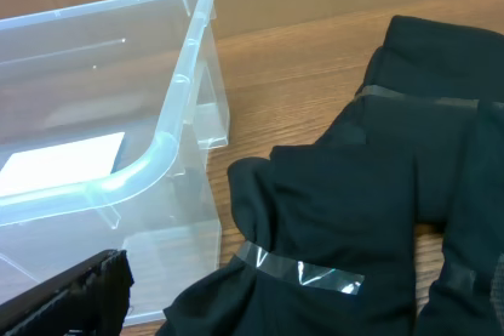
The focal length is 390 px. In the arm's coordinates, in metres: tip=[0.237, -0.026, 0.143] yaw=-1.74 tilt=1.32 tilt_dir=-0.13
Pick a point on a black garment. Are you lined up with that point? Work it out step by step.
Black garment: pixel (324, 197)
Spot straight below the gripper: below the image
Offset right in the image ≈ -0.009 m
Offset up in the image ≈ 0.121 m
Image right, in the arm's axes = (cos(yaw), sin(yaw)) = (cos(-1.74), sin(-1.74)) = (-0.168, -0.986)
Image up, in the arm's axes = (-sin(yaw), cos(yaw)) = (0.986, -0.168)
Move = offset right × image right + offset up × image up = -0.009 × (-0.168, -0.986) + 0.121 × (0.986, -0.168) = (0.121, -0.011) m
Goal = tip + move = (0.237, -0.026) + (0.121, -0.011) = (0.358, -0.037) m
Length of the move = √(0.121² + (-0.011)²) = 0.121 m
Lined up (within 0.02 m)? 0.121 ≥ 0.02, so no
